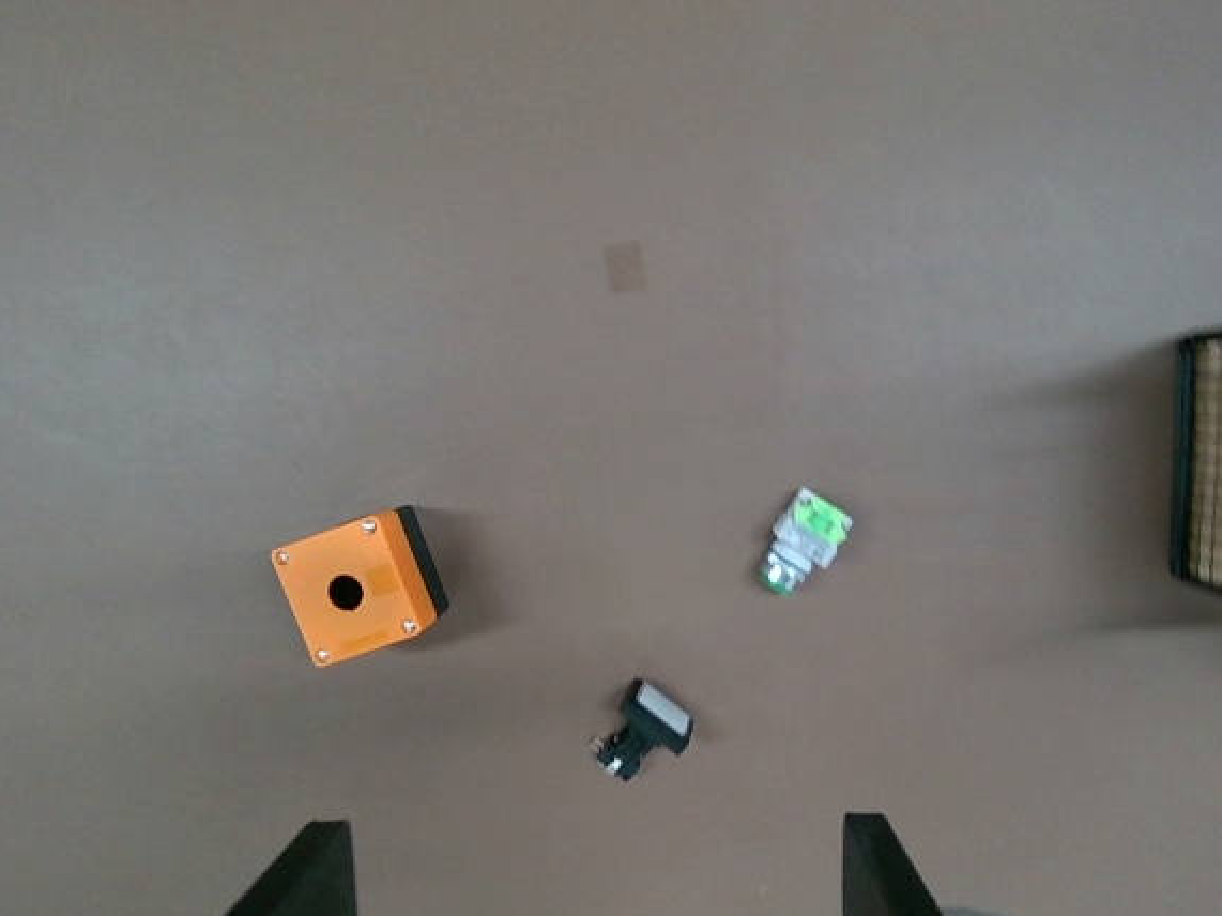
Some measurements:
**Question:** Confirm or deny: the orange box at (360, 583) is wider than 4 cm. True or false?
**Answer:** True.

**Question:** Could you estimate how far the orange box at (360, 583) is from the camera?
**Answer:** 49.3 cm.

